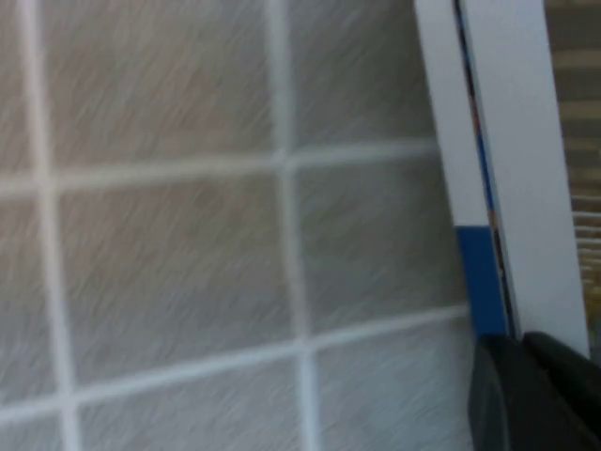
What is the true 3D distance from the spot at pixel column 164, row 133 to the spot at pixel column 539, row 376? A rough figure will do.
About 10 centimetres, straight-line.

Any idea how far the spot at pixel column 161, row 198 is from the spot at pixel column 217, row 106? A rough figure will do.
Straight line: 3 centimetres.

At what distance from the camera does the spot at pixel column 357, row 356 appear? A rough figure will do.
It's roughly 16 centimetres from the lens.

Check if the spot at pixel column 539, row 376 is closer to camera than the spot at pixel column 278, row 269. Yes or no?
yes

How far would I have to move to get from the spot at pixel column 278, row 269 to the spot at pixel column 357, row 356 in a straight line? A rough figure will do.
Approximately 3 centimetres.

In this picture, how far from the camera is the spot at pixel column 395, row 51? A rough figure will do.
Its depth is about 16 centimetres.

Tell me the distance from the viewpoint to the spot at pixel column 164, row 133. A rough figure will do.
Roughly 14 centimetres from the viewpoint.

